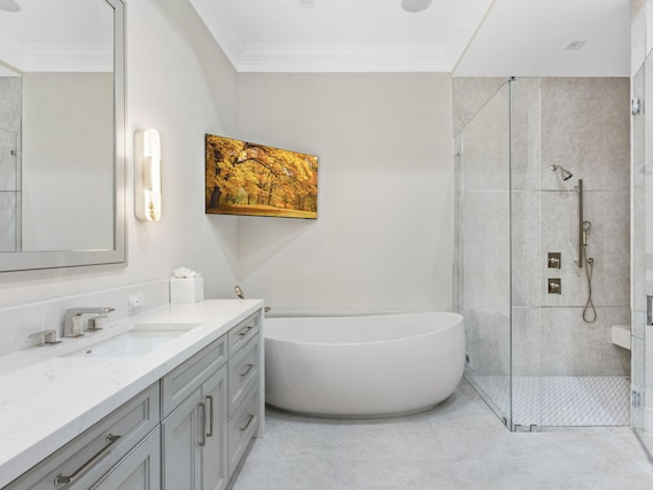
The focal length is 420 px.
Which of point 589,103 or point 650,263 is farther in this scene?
point 589,103

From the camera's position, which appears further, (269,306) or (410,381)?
(269,306)

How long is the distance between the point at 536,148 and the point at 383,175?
1382 millimetres

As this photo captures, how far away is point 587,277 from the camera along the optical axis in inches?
141

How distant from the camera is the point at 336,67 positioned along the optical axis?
3.76 m

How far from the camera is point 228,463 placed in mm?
1858

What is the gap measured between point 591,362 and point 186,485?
3.56 metres

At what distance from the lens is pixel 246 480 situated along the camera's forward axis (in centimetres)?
209

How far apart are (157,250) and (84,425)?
1.59 meters

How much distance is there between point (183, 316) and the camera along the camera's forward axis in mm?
2026

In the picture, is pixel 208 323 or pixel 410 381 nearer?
pixel 208 323

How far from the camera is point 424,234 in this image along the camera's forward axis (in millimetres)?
3767

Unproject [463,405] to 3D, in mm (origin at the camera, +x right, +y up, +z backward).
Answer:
(990, -1162, -2974)

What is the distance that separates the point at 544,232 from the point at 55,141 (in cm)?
361

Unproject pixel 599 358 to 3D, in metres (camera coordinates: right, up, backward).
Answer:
(2.41, -1.00, -3.58)

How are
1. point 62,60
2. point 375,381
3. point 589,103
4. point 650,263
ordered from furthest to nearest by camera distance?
point 589,103 → point 375,381 → point 650,263 → point 62,60

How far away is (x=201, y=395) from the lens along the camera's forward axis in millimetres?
1544

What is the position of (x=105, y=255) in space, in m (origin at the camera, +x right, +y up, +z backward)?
(-0.95, -0.04, -1.84)

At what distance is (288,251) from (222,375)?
207 cm

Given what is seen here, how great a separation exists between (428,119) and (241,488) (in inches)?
126

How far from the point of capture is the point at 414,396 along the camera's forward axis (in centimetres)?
271

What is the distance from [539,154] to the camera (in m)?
3.66

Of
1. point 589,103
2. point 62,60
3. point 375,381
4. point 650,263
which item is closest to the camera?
point 62,60
